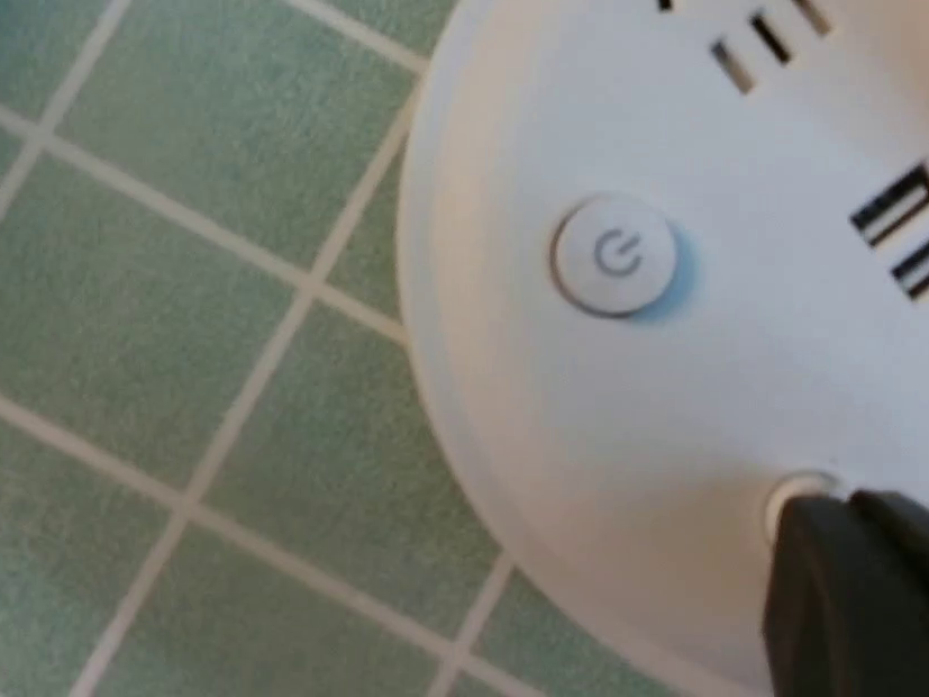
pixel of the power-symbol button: <618, 254>
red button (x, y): not found
